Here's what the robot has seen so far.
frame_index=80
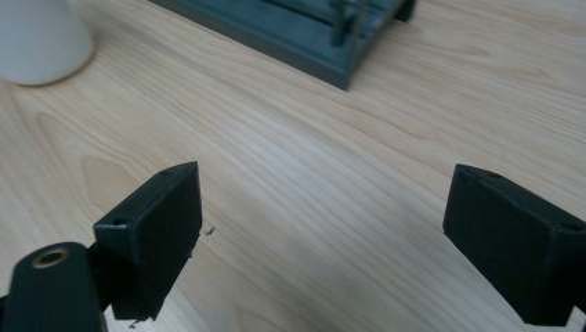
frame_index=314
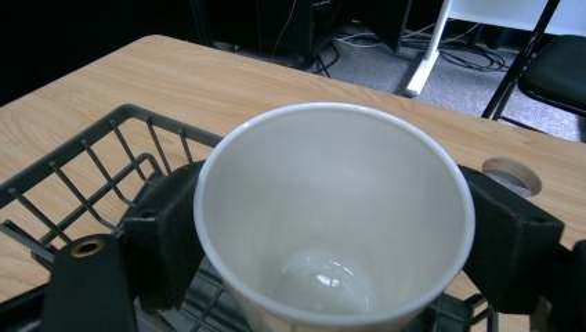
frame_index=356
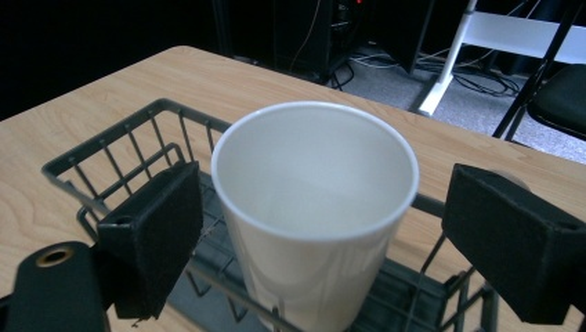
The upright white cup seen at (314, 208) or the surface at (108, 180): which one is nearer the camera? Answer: upright white cup seen at (314, 208)
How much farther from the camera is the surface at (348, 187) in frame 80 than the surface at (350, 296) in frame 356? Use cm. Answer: 3.5
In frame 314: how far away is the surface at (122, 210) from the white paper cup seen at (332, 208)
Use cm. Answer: 21.0
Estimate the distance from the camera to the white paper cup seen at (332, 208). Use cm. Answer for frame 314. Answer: 12.5
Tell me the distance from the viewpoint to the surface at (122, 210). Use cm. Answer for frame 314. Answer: 25.6
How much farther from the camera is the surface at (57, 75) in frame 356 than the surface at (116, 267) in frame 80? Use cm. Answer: 97.2
